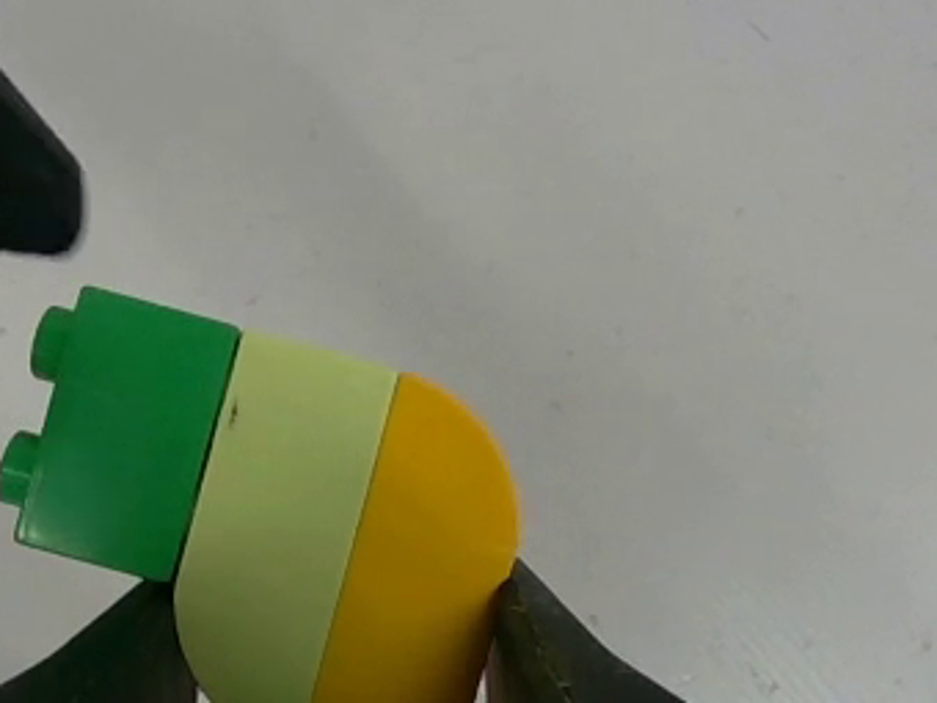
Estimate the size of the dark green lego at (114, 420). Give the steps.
True span ≈ 3.1 cm
Edge pixels: (77, 556), (146, 304)
Apparent span = √((146 - 77)² + (556 - 304)²) = 261 px
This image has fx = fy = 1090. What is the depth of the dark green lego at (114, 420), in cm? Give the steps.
Depth = focal length · true span / apparent span = 1090 · 3.1 / 261 = 12.9 cm
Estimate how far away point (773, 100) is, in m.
0.412
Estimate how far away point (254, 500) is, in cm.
13.0
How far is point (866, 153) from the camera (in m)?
0.402
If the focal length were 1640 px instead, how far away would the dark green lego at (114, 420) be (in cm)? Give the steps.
Depth = focal length · true span / apparent span = 1640 · 3.1 / 261 = 19.5 cm
